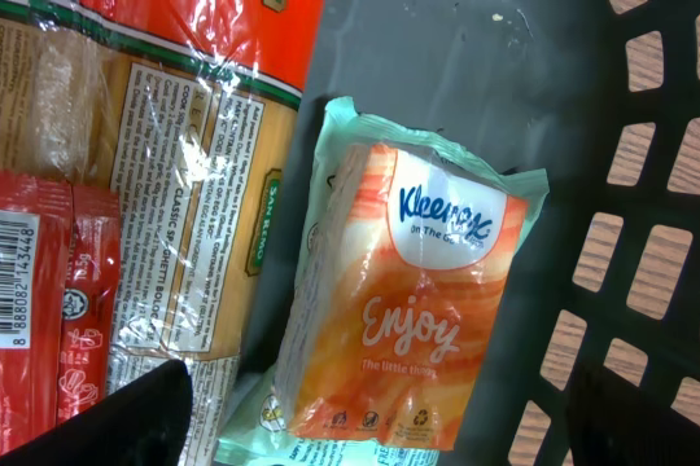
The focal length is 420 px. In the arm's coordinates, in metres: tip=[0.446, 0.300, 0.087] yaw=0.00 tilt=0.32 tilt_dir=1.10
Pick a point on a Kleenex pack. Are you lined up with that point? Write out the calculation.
Kleenex pack: pixel (406, 298)
Spot straight below the gripper: (357, 360)
Gap right in the image ≈ 0.013 m
Gap up in the image ≈ 0.015 m
Image right, in the arm's axes = (cos(yaw), sin(yaw)) = (cos(0.00), sin(0.00)) = (1.000, 0.000)
Image up, in the arm's axes = (-sin(yaw), cos(yaw)) = (0.000, 1.000)
Move = gap right × image right + gap up × image up = 0.013 × (1.000, 0.000) + 0.015 × (0.000, 1.000) = (0.013, 0.015) m
Target = tip + move = (0.446, 0.300) + (0.013, 0.015) = (0.459, 0.315) m
Length of the move = √(0.013² + 0.015²) = 0.01985 m
Lined up (within 0.02 m)? 0.01985 < 0.02, so yes
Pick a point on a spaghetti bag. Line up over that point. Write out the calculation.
Spaghetti bag: pixel (186, 168)
Spot straight below the gripper: (357, 360)
Gap right in the image ≈ -0.044 m
Gap up in the image ≈ 0.047 m
Image right, in the arm's axes = (cos(yaw), sin(yaw)) = (cos(0.00), sin(0.00)) = (1.000, 0.000)
Image up, in the arm's axes = (-sin(yaw), cos(yaw)) = (0.000, 1.000)
Move = gap right × image right + gap up × image up = -0.044 × (1.000, 0.000) + 0.047 × (0.000, 1.000) = (-0.044, 0.047) m
Target = tip + move = (0.446, 0.300) + (-0.044, 0.047) = (0.402, 0.347) m
Length of the move = √((-0.044)² + 0.047²) = 0.064 m
Already lined up (within 0.02 m)? 0.064 ≥ 0.02, so no
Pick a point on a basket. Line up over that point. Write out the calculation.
Basket: pixel (678, 194)
Spot straight below the gripper: (357, 360)
Gap right in the image ≈ 0.094 m
Gap up in the image ≈ 0.041 m
Image right, in the arm's axes = (cos(yaw), sin(yaw)) = (cos(0.00), sin(0.00)) = (1.000, 0.000)
Image up, in the arm's axes = (-sin(yaw), cos(yaw)) = (0.000, 1.000)
Move = gap right × image right + gap up × image up = 0.094 × (1.000, 0.000) + 0.041 × (0.000, 1.000) = (0.094, 0.041) m
Target = tip + move = (0.446, 0.300) + (0.094, 0.041) = (0.540, 0.341) m
Length of the move = √(0.094² + 0.041²) = 0.103 m
Already lined up (within 0.02 m)? 0.103 ≥ 0.02, so no
